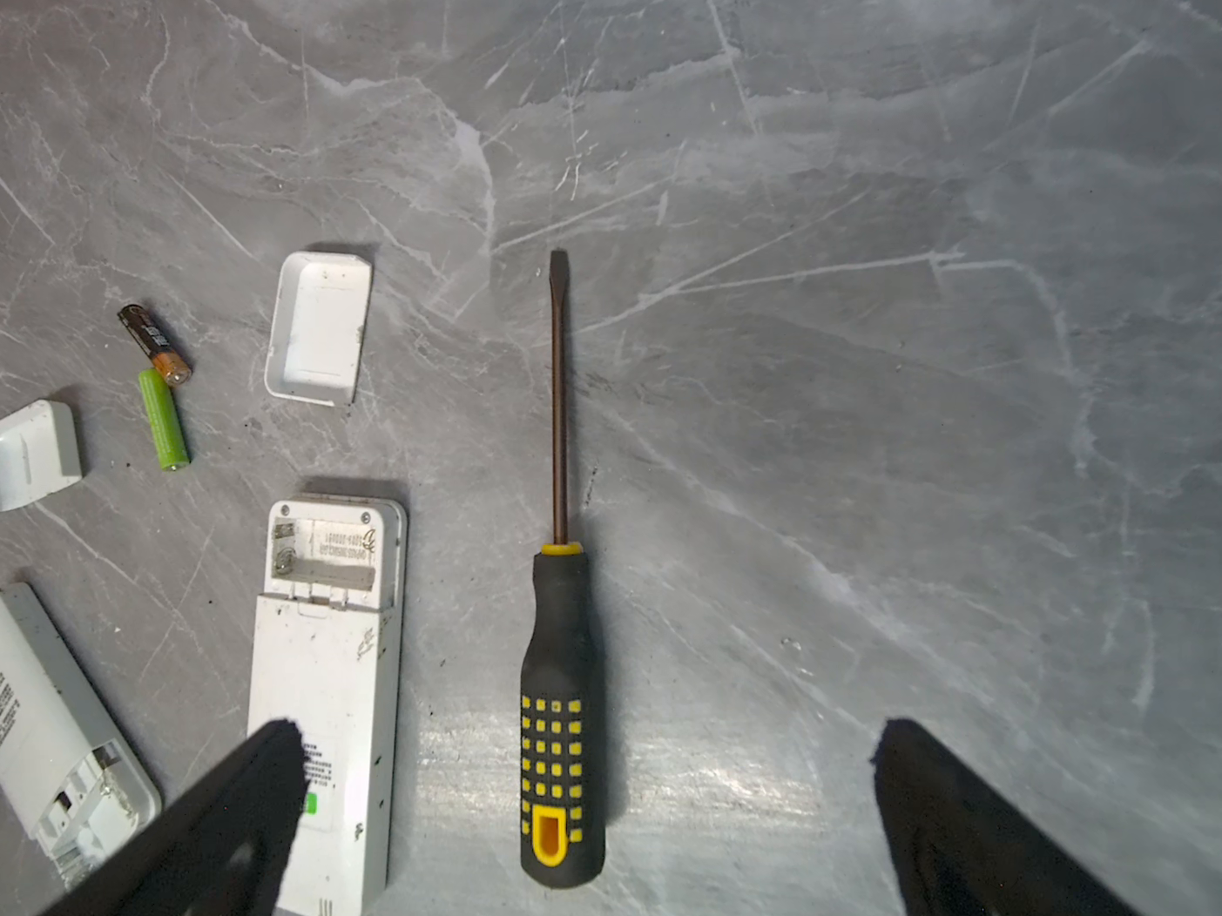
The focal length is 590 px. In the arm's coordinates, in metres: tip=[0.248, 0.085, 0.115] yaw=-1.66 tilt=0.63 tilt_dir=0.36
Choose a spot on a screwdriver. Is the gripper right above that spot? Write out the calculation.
Screwdriver: pixel (563, 690)
Where the gripper would land: (677, 605)
Error right in the picture: about -0.031 m
Error up in the picture: about -0.020 m
Picture right, in the arm's axes = (cos(yaw), sin(yaw)) = (cos(-1.66), sin(-1.66)) = (-0.089, -0.996)
Picture up, in the arm's axes = (-sin(yaw), cos(yaw)) = (0.996, -0.089)
Move = error right * picture right + error up * picture up = -0.031 * (-0.089, -0.996) + (-0.020) * (0.996, -0.089) = (-0.017, 0.033) m
Goal = tip + move = (0.248, 0.085) + (-0.017, 0.033) = (0.231, 0.118) m
Length of the move = sqrt((-0.017)^2 + 0.033^2) = 0.037 m
Lined up (within 0.02 m)? 0.037 >= 0.02, so no
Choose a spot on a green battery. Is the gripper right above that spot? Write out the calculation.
Green battery: pixel (156, 394)
Where the gripper would land: (677, 605)
Error right in the picture: about -0.223 m
Error up in the picture: about 0.074 m
Picture right, in the arm's axes = (cos(yaw), sin(yaw)) = (cos(-1.66), sin(-1.66)) = (-0.089, -0.996)
Picture up, in the arm's axes = (-sin(yaw), cos(yaw)) = (0.996, -0.089)
Move = error right * picture right + error up * picture up = -0.223 * (-0.089, -0.996) + 0.074 * (0.996, -0.089) = (0.094, 0.216) m
Goal = tip + move = (0.248, 0.085) + (0.094, 0.216) = (0.342, 0.301) m
Length of the move = sqrt(0.094^2 + 0.216^2) = 0.236 m
Lined up (within 0.02 m)? 0.236 >= 0.02, so no
